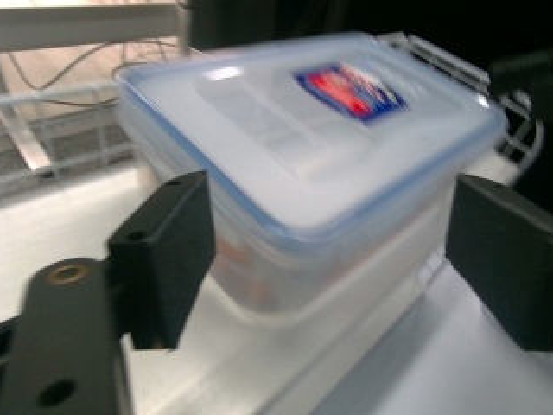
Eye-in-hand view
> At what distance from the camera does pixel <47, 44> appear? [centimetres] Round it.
143 centimetres, roughly.
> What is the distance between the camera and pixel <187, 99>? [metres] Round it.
Approximately 0.17 metres.
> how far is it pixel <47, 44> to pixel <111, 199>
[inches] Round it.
roughly 61 inches
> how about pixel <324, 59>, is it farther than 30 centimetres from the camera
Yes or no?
No
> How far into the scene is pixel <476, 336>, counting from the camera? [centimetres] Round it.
About 42 centimetres.
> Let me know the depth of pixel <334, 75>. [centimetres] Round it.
I'd estimate 22 centimetres.
